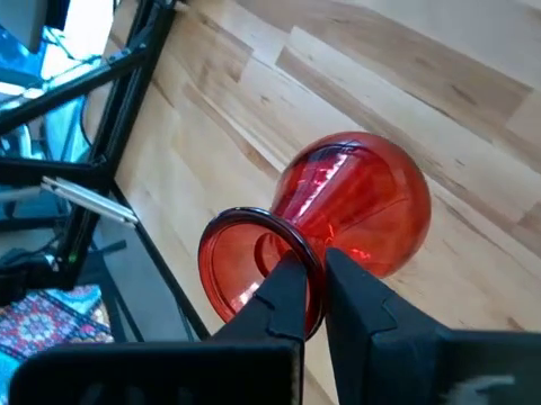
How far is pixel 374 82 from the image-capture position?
321mm

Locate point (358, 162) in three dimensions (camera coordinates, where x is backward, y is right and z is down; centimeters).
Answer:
(-13.9, 3.4, -1.5)

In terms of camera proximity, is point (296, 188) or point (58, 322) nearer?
point (296, 188)

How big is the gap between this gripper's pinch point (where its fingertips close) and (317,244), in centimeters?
0.8

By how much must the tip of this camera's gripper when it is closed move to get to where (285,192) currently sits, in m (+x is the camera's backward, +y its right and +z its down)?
(-0.023, -0.007, -0.022)

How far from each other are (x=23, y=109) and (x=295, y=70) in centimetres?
37.6

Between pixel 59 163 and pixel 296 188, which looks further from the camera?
pixel 59 163

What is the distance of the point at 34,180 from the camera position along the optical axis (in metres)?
0.560

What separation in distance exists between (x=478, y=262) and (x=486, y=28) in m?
0.173

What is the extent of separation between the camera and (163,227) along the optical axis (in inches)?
21.23

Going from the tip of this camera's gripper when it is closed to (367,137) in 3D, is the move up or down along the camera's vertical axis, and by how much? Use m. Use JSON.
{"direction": "up", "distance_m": 0.046}

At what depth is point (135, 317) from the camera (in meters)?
2.230

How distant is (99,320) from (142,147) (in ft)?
6.375

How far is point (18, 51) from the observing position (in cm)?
292.5

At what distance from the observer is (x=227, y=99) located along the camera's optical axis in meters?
0.450

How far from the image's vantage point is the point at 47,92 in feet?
1.641

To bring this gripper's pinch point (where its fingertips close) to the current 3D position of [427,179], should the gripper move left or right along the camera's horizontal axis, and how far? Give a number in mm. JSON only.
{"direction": "right", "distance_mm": 113}

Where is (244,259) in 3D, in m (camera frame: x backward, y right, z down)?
(-0.114, -0.008, 0.018)

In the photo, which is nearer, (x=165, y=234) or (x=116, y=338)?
(x=165, y=234)

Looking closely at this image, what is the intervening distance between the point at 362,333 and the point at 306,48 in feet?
1.169

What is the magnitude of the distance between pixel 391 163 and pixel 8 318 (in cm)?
237.1

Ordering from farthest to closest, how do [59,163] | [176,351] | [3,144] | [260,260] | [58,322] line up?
[58,322], [59,163], [3,144], [260,260], [176,351]

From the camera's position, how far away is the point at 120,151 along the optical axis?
2.031 feet

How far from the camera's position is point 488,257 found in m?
0.260

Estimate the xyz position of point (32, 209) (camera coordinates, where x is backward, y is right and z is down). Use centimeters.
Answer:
(-262.7, -170.1, 5.2)

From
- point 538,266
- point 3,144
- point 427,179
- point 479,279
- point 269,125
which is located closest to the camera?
point 538,266

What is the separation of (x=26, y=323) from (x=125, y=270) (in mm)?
574
